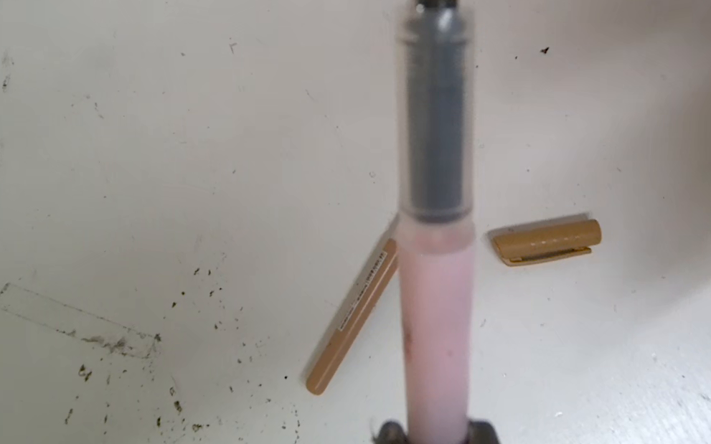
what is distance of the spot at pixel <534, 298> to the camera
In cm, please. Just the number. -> 24
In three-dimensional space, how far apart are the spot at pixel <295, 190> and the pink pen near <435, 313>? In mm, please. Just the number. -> 201
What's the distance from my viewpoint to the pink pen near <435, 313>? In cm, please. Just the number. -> 8
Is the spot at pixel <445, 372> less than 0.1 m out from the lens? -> yes
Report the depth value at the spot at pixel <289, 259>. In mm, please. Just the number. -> 264
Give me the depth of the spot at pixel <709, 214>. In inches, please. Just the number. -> 9
